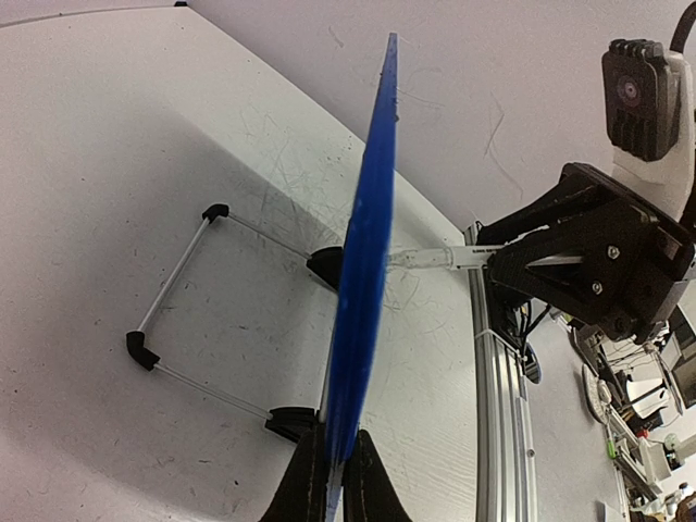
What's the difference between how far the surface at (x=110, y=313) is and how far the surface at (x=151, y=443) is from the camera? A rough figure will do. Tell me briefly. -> by 29 millimetres
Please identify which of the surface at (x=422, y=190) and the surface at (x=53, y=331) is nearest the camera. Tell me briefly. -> I'd say the surface at (x=53, y=331).
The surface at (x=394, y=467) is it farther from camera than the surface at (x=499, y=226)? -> Yes.
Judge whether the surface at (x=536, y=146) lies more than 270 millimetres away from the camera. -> Yes.
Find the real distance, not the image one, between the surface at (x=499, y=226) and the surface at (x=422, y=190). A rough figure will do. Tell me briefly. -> Looks like 541 millimetres.
